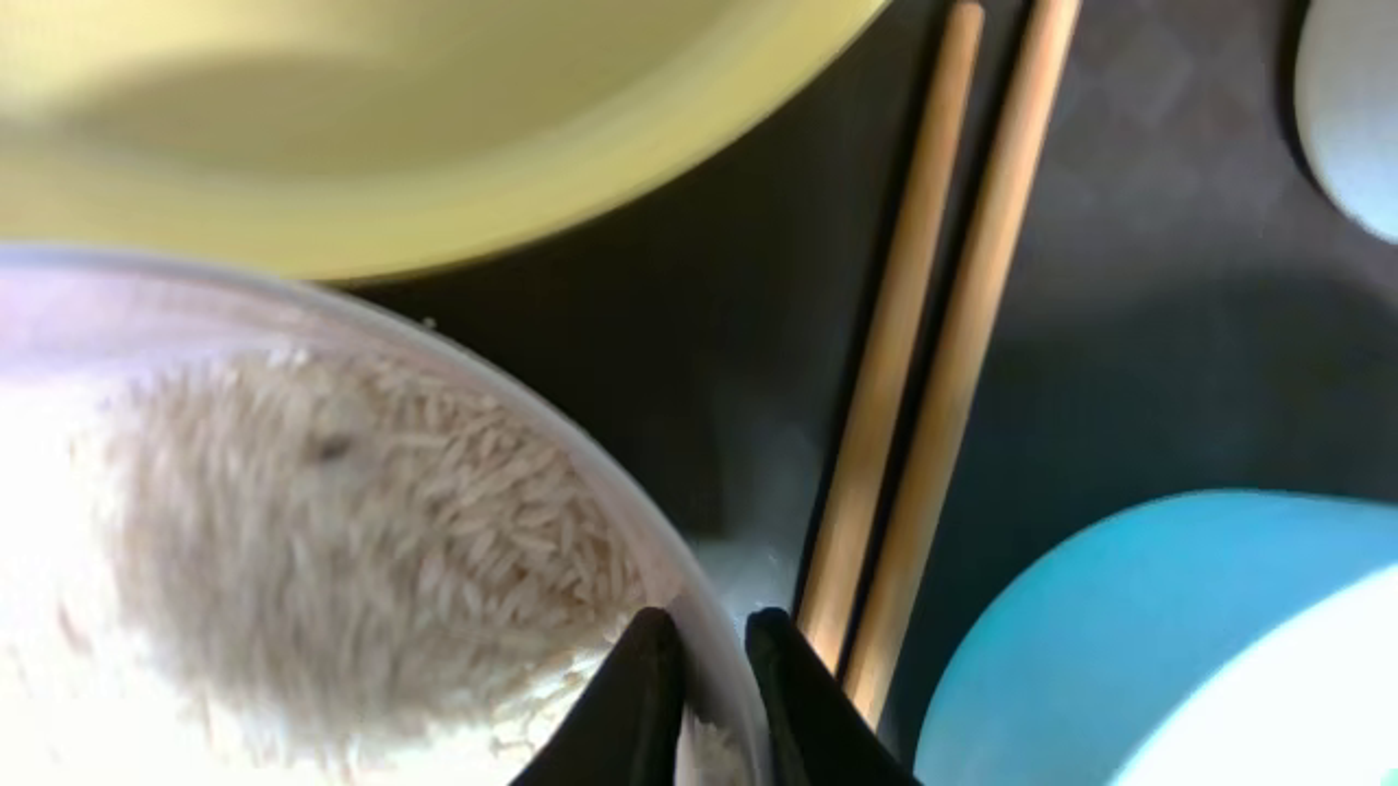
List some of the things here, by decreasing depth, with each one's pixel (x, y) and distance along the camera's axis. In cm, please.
- wooden chopstick: [826, 603]; 11.3 cm
- wooden chopstick: [962, 346]; 10.6 cm
- white rice: [298, 566]; 9.9 cm
- yellow bowl: [298, 138]; 8.7 cm
- light blue bowl: [1217, 636]; 7.7 cm

